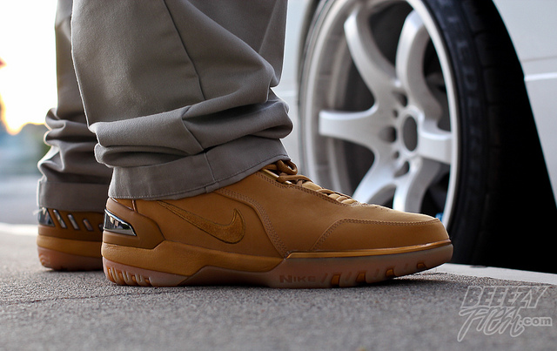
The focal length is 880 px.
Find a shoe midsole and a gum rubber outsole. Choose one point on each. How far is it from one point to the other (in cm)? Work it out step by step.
Shoe midsole: pixel (222, 259), depth ≈ 82.1 cm
Gum rubber outsole: pixel (293, 270), depth ≈ 80.7 cm
Difference across the image ≈ 6.7 cm
Depth difference = 82.1 - 80.7 = 1.4 cm
Straight-line distance = √(difference across the image² + depth difference²) = √(6.7² + 1.4²) = 6.8 cm
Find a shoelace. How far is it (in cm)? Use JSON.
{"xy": [302, 180], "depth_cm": 84.2}
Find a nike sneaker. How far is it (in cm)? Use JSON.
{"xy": [266, 237], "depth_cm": 81.3}
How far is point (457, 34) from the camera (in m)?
0.998
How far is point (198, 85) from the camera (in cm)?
81.1
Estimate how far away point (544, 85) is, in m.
0.941
